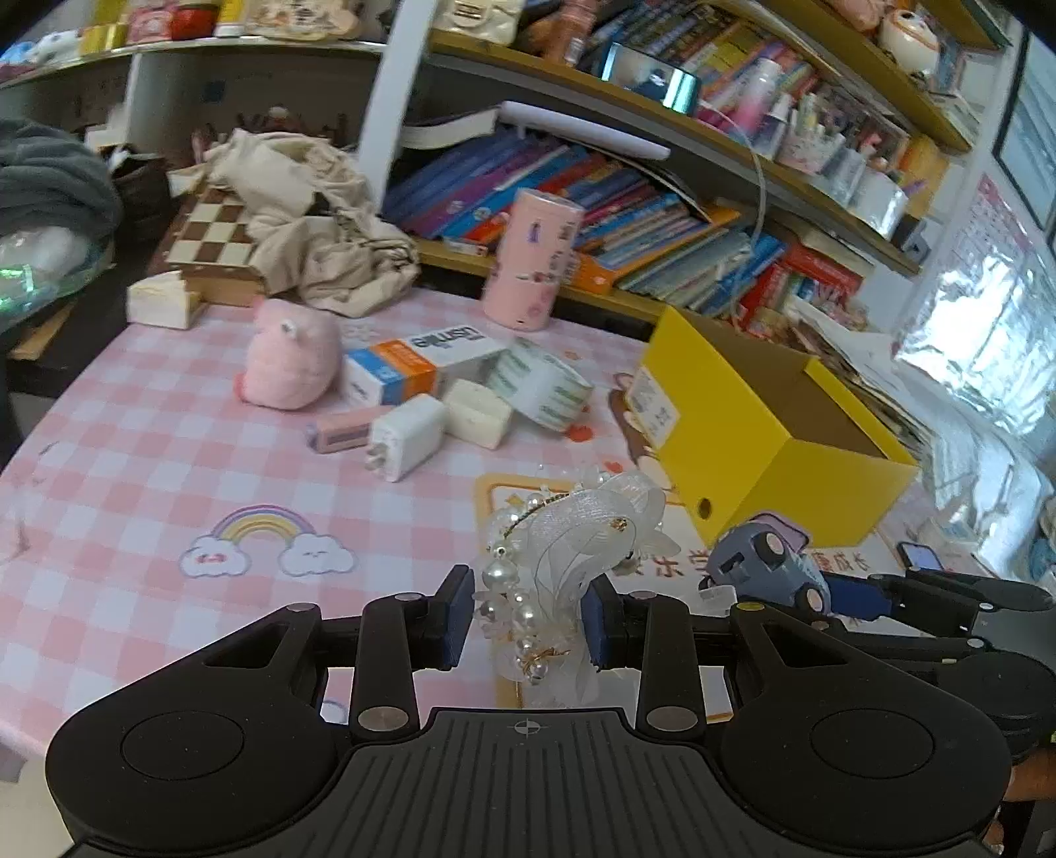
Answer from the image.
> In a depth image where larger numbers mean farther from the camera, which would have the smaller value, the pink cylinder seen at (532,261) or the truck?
The truck
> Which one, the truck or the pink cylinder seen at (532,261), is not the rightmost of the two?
The pink cylinder
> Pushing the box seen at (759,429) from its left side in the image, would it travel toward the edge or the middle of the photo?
The edge
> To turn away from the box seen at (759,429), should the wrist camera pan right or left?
Left
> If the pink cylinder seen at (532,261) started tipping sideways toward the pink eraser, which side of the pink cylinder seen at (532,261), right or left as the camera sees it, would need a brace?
Left
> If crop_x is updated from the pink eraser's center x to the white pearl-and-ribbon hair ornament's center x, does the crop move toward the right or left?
Right
